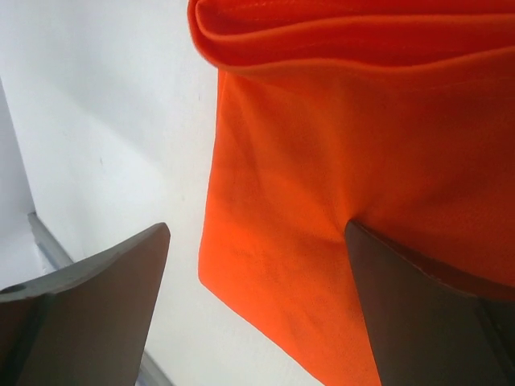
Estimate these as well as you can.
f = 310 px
1. Estimate the straight-line distance from the gripper tips to the orange cloth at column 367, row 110. Report lengths in cm.
It measures 7.4 cm.
